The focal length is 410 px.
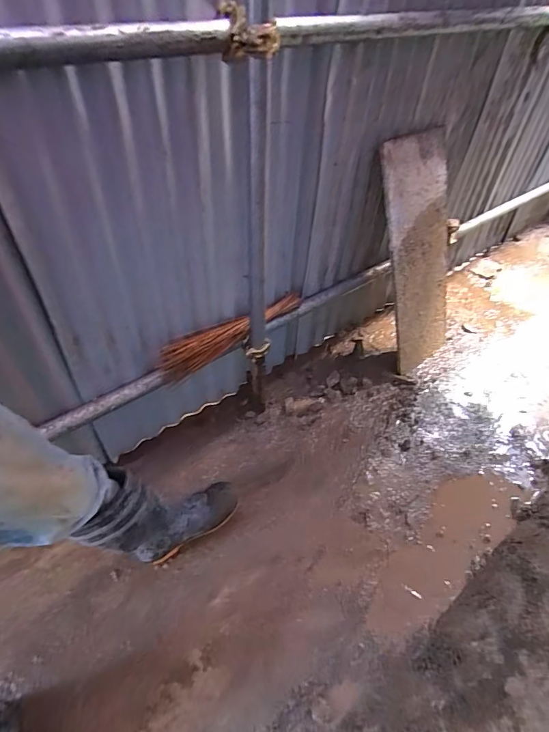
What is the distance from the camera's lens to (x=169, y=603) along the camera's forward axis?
1.00 meters

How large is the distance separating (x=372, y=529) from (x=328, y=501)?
0.14 meters

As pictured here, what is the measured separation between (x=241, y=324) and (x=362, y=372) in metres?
0.60

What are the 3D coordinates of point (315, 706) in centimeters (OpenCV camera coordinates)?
(8.8, 73.7, 89.1)

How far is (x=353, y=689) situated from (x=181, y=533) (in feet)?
1.68

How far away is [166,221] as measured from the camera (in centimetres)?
98.1

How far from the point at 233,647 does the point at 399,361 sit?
1.05 metres

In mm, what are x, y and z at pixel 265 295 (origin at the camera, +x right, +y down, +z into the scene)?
(-25, -210, 1223)

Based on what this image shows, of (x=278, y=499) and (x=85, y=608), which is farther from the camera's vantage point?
(x=278, y=499)

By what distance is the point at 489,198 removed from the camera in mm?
1894

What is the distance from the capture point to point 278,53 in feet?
2.51

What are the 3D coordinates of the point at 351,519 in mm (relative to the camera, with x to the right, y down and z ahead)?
(218, 436, 1170)

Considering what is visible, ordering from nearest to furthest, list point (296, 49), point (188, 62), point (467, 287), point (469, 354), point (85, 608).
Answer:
point (188, 62) → point (296, 49) → point (85, 608) → point (469, 354) → point (467, 287)

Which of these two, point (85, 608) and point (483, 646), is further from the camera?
point (85, 608)

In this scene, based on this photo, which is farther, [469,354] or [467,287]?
[467,287]

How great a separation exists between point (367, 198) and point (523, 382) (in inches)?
36.29

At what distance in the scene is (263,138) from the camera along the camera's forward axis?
2.967 feet

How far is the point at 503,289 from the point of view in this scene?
6.612 ft

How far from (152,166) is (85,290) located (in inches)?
12.18

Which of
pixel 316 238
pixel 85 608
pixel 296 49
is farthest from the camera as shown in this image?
pixel 316 238

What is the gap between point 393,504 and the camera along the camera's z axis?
1.21 meters

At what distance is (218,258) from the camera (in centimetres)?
110.7

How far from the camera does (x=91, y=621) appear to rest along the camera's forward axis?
966 millimetres
